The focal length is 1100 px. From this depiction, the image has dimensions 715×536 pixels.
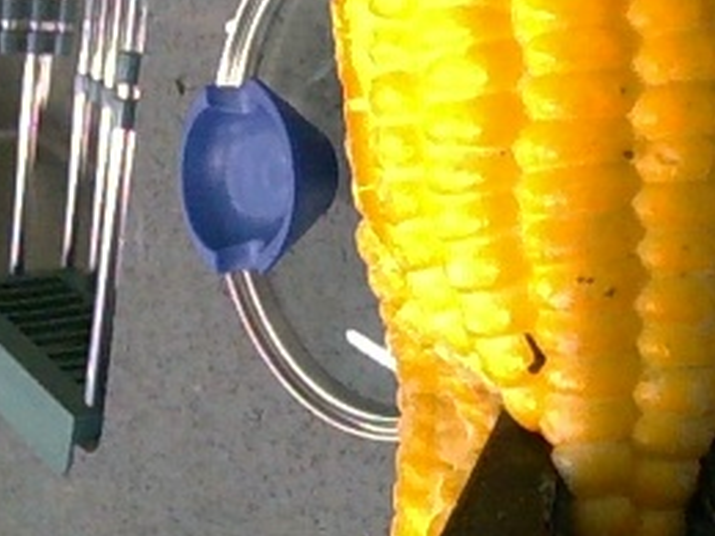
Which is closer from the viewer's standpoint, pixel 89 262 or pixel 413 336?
pixel 413 336

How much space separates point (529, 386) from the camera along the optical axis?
87 millimetres

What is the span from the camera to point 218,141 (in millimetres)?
327

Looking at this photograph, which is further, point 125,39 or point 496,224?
point 125,39

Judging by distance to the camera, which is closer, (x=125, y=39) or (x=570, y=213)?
(x=570, y=213)

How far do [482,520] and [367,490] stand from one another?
298mm

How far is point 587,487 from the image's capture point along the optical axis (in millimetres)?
85

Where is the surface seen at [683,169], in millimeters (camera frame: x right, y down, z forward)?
(26, -8, 84)

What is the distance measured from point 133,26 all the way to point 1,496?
29.7cm

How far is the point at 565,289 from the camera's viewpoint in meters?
0.09

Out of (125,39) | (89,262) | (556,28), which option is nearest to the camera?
(556,28)

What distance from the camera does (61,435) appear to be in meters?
0.54

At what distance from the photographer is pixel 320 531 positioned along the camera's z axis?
396 millimetres

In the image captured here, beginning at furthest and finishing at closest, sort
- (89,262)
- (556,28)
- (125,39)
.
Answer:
(89,262) > (125,39) > (556,28)

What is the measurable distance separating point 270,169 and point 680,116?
23.4 centimetres

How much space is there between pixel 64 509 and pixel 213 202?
29.2 centimetres

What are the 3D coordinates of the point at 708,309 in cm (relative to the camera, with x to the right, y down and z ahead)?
(2.8, 0.3, 8.5)

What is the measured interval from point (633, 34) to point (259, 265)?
234 millimetres

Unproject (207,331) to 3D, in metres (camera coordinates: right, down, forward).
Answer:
(-0.058, 0.024, 0.447)

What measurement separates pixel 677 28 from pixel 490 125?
0.02 metres

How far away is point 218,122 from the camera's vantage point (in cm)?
32.4

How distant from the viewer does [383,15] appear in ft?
0.31

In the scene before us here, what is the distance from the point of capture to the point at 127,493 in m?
0.51
